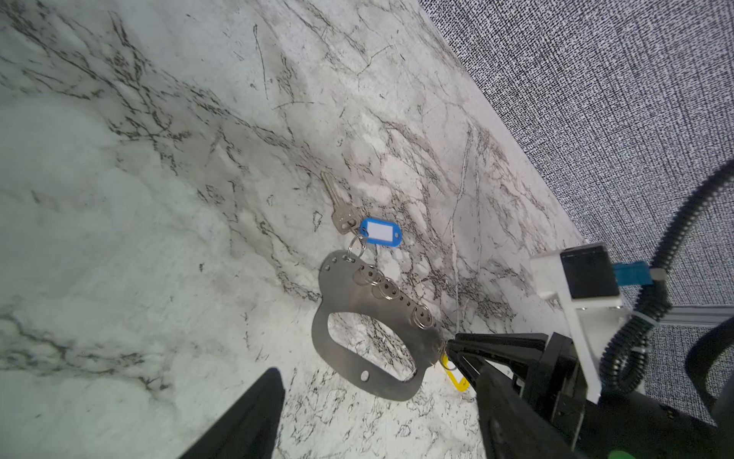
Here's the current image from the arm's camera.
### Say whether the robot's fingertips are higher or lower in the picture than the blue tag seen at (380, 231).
lower

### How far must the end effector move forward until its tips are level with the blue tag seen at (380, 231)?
around 6 in

